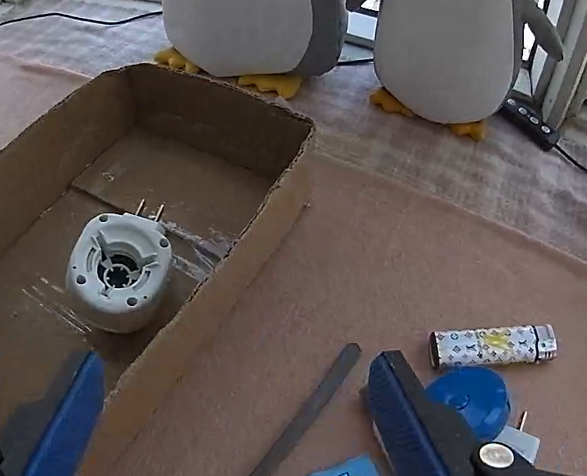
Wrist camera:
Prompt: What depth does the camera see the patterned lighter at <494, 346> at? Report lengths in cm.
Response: ~25.4cm.

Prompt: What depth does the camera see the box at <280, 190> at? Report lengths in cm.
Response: ~25.3cm.

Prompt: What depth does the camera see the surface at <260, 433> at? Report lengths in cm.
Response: ~23.1cm.

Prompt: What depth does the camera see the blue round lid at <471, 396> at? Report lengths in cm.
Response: ~22.1cm.

